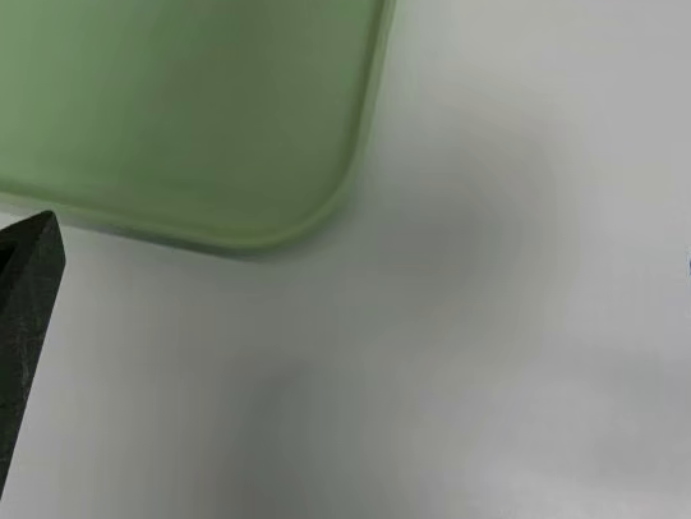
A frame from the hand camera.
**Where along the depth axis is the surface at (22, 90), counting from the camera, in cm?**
25.6 cm

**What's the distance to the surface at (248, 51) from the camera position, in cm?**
24.9 cm

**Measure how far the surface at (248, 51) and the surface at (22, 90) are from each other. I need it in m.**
0.073 m

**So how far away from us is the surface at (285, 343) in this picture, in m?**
0.244 m

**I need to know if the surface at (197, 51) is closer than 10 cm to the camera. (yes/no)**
no

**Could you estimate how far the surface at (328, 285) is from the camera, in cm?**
24.4 cm

